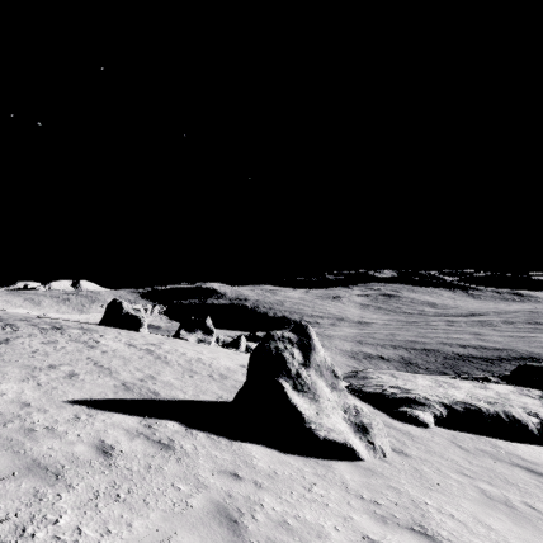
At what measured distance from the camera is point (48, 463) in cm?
552

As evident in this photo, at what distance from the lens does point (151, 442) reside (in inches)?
281

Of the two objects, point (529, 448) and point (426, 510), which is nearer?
point (426, 510)

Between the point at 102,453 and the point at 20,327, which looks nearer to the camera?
the point at 102,453

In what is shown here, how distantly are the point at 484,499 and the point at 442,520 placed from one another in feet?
6.94

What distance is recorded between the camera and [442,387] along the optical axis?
23.4 m

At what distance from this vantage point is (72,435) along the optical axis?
260 inches

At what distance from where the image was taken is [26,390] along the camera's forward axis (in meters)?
8.40

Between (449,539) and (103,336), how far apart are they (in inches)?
666

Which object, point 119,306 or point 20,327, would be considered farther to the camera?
point 119,306

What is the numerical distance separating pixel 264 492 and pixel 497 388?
23.2m

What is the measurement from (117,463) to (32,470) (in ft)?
3.79

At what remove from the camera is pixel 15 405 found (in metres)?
7.40

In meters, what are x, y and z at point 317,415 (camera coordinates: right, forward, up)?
(1.01, 9.49, -3.24)

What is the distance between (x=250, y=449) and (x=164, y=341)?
15969mm

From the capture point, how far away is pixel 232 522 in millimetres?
5250

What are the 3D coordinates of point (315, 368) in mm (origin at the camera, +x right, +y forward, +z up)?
(1135, 11245, -2608)

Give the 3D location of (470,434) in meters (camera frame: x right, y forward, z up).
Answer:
(6.63, 14.51, -5.47)

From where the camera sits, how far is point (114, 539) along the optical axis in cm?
432

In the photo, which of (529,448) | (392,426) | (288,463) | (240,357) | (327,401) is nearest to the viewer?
(288,463)

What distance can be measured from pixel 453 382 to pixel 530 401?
3.76m

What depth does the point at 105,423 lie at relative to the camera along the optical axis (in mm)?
7506

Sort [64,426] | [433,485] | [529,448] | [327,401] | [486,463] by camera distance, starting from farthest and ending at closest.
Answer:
[529,448] → [486,463] → [327,401] → [433,485] → [64,426]
